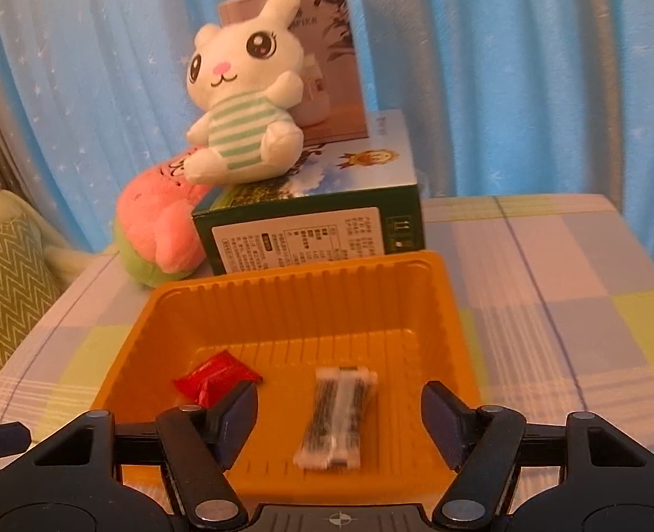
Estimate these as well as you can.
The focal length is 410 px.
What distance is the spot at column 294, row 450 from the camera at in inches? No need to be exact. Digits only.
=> 11
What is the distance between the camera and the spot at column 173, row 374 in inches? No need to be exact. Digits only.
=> 14
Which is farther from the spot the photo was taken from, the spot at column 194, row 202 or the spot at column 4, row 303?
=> spot at column 4, row 303
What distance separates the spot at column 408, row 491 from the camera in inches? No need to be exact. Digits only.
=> 7
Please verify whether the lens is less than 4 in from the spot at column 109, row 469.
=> Yes.
